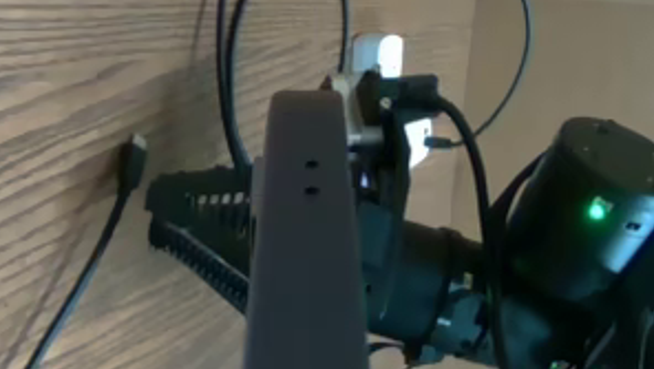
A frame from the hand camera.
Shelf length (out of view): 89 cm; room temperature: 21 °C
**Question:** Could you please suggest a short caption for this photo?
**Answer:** Black robot arm and cables by a wood-grain surface

**Question:** how far apart the spot at pixel [308, 343] and the spot at [498, 56]
I need it in inches. Roughly is fine. Leave out the unit.
**Answer:** 37

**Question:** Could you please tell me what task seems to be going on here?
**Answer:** Possibly handling or plugging in a cable

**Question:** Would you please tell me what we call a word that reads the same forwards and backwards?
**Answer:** A palindrome

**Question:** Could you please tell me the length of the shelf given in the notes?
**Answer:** 89 cm

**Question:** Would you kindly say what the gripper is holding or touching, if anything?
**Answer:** It isn't clear, because a long grey bar in the foreground hides part of the view.

**Question:** Which is closest to the camera between the spot at [157, 365] and the spot at pixel [308, 343]?
**Answer:** spot at pixel [308, 343]

